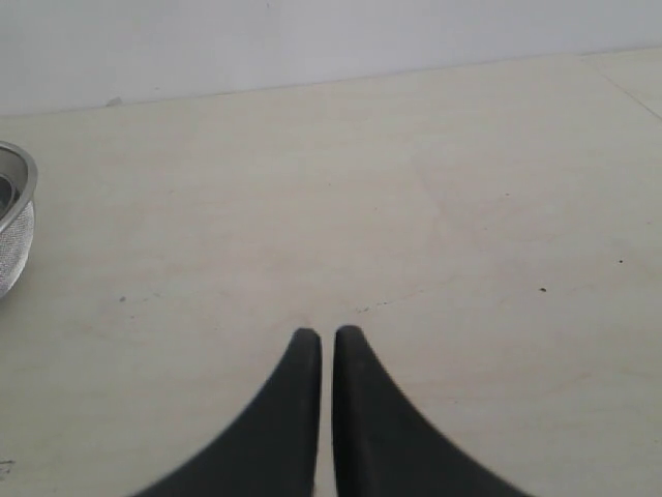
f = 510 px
* **deeper object, the surface at column 22, row 371 vs the surface at column 561, row 16:** The surface at column 561, row 16
* **est. distance the surface at column 237, row 278 to the surface at column 47, row 207:** 22.9 centimetres
* **the surface at column 237, row 278 depth (from camera):** 37.5 centimetres
* **the surface at column 423, row 224 camera depth:** 40.7 centimetres
* **Euclidean the surface at column 423, row 224–the surface at column 65, row 387:** 27.1 centimetres
* **distance the surface at column 561, row 16 to the surface at column 22, row 371:** 68.5 centimetres
* **camera range to the surface at column 47, row 207:** 48.0 centimetres
* **viewer distance to the surface at column 450, row 407:** 27.3 centimetres
